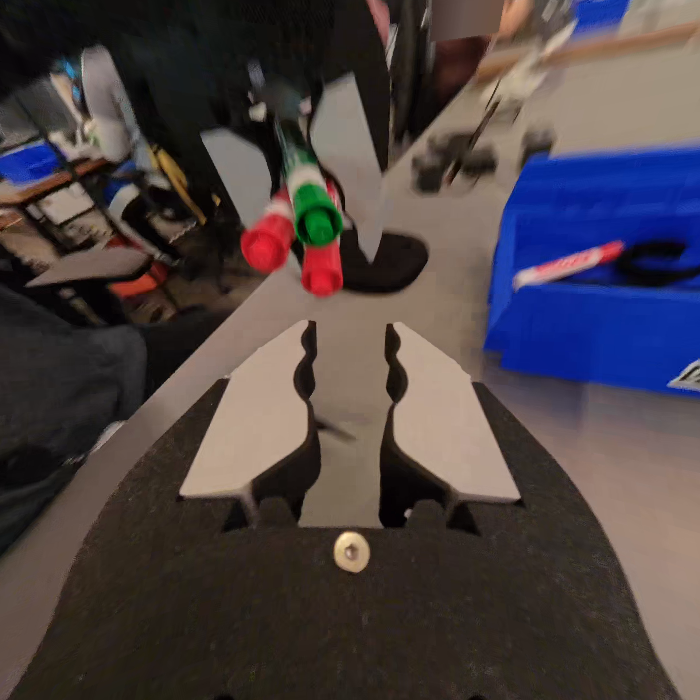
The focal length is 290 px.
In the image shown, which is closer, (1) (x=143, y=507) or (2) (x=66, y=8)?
(1) (x=143, y=507)

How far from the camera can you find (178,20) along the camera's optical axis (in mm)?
104

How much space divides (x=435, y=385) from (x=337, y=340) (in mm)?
248

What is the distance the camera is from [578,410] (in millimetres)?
232

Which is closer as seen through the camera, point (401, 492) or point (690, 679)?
point (401, 492)

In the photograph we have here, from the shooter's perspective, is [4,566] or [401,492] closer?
[401,492]

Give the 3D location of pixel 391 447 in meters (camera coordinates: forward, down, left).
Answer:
(0.071, 0.024, -0.010)

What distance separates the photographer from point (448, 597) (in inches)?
1.74

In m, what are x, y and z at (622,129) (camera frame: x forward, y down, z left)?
(0.650, -0.488, -0.602)

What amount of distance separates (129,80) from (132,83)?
0.371 ft

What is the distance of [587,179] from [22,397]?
0.569 metres

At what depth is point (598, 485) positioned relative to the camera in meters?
0.197

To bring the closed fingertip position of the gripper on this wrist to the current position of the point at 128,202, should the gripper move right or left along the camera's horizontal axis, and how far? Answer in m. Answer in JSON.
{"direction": "left", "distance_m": 1.202}

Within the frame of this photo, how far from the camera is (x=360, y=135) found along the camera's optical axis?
0.135m

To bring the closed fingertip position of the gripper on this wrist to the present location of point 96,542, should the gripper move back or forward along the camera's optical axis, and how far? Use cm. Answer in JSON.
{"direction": "back", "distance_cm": 9.0}

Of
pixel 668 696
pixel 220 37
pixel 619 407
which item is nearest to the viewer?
pixel 668 696

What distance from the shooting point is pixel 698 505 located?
18.0cm

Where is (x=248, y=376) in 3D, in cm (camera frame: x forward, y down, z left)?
(9.2, 0.8, 3.2)

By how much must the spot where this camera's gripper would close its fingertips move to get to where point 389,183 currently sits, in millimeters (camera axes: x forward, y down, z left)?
(574, -395, -95)

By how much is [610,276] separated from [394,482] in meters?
0.375

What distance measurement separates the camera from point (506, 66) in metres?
1.211

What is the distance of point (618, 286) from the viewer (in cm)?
29.4

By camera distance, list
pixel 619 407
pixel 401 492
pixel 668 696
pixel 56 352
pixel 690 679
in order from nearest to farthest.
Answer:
1. pixel 668 696
2. pixel 401 492
3. pixel 690 679
4. pixel 619 407
5. pixel 56 352

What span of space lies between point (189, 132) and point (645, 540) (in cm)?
32.9

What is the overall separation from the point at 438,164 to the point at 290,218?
1.953ft

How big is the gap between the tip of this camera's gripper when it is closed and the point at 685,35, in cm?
176.1

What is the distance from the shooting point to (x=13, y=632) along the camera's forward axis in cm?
20.3
